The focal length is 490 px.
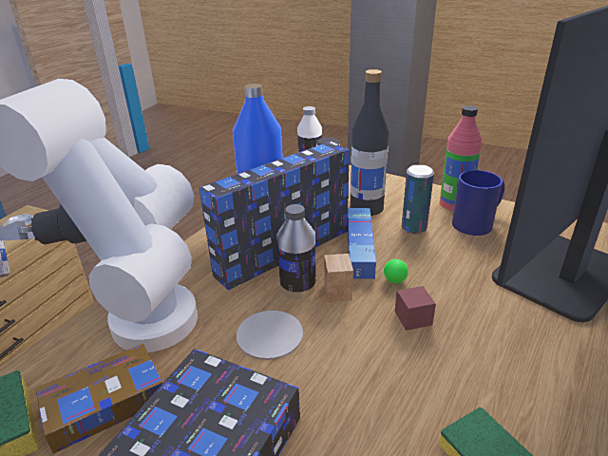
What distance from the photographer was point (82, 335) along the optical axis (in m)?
0.772

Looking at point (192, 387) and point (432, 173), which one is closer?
point (192, 387)

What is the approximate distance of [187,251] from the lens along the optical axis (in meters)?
0.757

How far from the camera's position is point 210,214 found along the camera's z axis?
2.620ft

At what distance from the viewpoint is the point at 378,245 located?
38.06 inches

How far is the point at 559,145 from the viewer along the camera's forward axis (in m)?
0.599

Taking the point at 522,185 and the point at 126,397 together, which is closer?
the point at 522,185

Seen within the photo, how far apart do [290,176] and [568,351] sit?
0.512m

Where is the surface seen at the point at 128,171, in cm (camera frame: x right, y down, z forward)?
(-26.2, -8.5, 72.8)

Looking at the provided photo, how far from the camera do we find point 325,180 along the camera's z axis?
2.968 feet

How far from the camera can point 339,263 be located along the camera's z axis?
31.92 inches

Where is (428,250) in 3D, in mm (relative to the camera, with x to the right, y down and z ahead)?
(244, 44, 948)

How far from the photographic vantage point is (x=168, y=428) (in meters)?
0.555

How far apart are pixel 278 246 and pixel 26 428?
42.0cm

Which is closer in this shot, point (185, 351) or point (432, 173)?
point (185, 351)

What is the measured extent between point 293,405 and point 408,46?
5.024ft

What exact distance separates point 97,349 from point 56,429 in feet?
0.566
